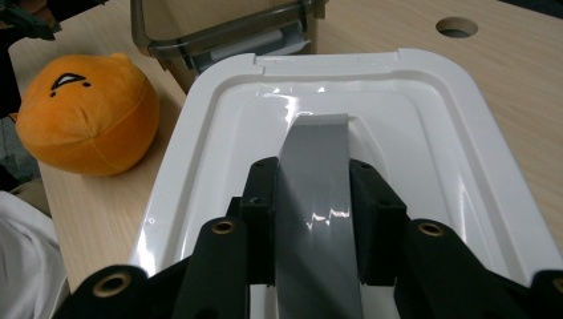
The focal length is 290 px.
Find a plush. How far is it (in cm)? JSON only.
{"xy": [86, 122], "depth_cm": 24.2}
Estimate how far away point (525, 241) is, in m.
0.096
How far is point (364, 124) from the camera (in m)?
0.170
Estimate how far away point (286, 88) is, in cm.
18.8
